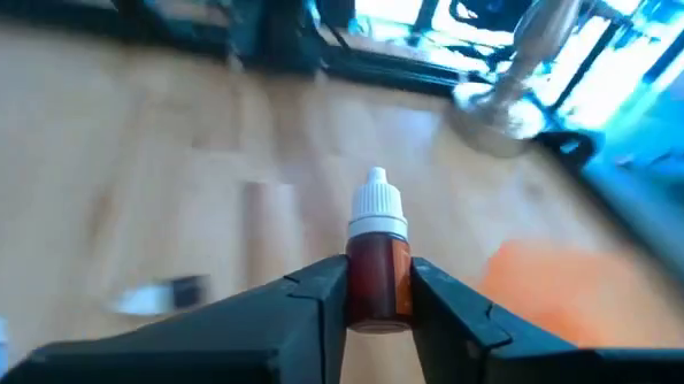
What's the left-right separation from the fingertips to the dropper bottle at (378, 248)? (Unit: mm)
left: 2 millimetres

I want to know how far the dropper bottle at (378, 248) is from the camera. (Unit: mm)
100 millimetres

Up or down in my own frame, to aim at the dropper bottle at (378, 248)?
up

